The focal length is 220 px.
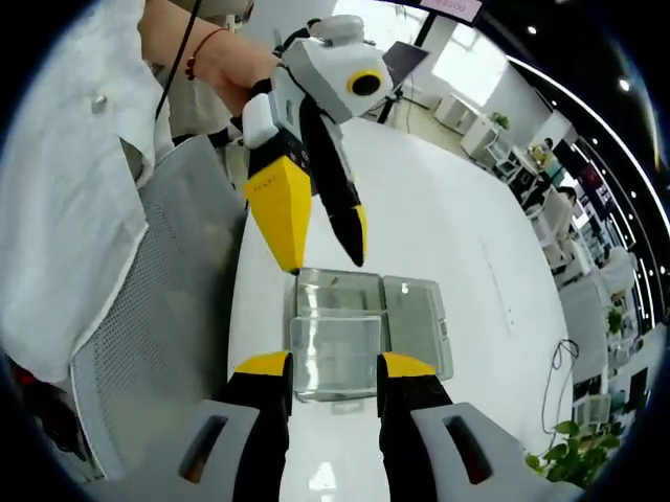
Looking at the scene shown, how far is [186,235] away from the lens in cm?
22.0

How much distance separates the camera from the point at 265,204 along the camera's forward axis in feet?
0.281

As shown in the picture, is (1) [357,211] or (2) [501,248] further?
(2) [501,248]

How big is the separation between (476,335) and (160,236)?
1.743ft

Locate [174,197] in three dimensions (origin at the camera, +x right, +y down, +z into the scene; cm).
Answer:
(-18.1, -6.7, 19.5)

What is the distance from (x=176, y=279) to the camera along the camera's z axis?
0.199 m

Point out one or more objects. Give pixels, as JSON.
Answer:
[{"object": "clear divider", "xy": [335, 355]}]

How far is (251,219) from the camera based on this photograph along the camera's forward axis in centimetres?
34.3

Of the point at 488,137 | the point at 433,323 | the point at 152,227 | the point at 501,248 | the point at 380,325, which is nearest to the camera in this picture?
the point at 152,227

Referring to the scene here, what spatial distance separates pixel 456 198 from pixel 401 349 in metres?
0.523

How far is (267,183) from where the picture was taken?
0.274 feet

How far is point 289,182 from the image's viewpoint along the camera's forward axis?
3.24 inches

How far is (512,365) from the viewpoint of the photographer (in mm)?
347

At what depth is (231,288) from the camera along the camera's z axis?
29.8cm

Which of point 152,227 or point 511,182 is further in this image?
point 511,182

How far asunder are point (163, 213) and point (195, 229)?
55 mm

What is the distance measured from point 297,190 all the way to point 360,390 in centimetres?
25.5

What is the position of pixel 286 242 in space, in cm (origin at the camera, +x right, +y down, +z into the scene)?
(-2.0, -0.6, 8.6)
